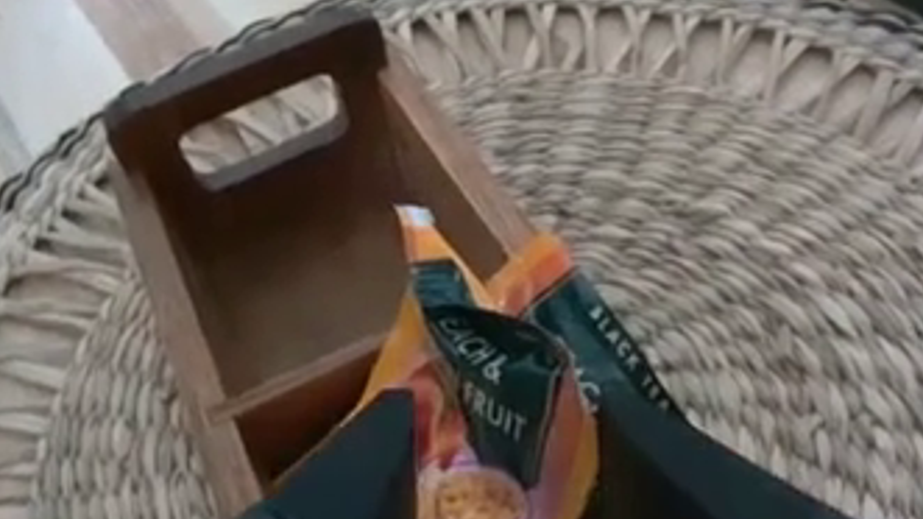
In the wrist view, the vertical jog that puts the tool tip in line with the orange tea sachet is 1 centimeter down.
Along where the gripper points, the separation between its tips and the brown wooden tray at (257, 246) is 14 centimeters.
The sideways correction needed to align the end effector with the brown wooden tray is 6 centimeters left.
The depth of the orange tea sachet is 13 centimeters.
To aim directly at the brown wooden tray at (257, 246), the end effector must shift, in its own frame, down.
